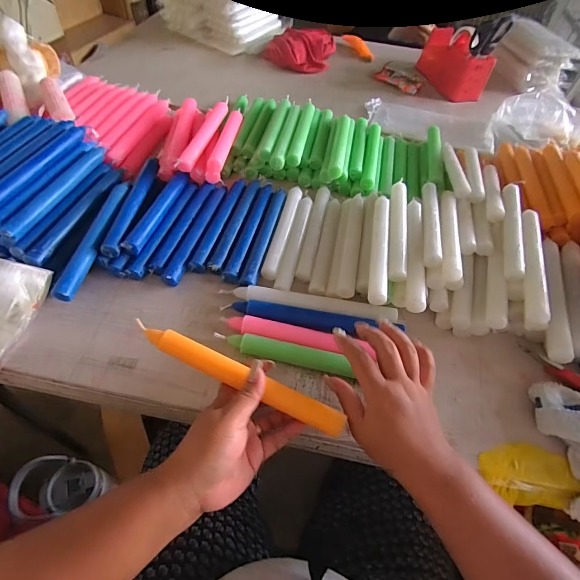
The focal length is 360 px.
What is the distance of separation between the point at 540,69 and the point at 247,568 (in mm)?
1211

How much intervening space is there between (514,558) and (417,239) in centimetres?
33.9

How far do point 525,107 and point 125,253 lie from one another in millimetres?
804

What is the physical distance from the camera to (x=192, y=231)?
505mm

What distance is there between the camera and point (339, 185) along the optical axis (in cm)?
60.8

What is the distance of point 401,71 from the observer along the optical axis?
899 mm

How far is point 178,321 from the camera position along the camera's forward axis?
17.06 inches

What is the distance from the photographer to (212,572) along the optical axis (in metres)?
0.402

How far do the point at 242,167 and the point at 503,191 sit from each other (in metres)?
0.421

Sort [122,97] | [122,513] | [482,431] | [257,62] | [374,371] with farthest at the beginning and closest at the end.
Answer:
[257,62] > [122,97] > [482,431] > [374,371] > [122,513]

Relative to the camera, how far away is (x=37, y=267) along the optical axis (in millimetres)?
434

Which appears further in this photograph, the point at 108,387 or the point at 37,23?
the point at 37,23

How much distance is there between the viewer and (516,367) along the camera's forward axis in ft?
1.437

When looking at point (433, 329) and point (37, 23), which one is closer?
point (433, 329)

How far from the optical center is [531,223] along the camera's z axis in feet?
1.601

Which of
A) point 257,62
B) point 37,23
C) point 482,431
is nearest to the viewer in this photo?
point 482,431

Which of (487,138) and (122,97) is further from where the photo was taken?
(487,138)

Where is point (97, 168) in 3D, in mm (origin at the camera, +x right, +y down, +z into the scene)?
(-289, -182, 542)

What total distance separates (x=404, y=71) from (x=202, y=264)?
78.8cm

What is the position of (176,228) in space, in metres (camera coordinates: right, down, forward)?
(-0.159, -0.087, 0.506)

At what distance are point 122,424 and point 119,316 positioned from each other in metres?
0.619

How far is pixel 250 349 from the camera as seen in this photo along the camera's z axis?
1.319ft

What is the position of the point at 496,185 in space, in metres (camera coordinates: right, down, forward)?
(0.330, -0.167, 0.574)
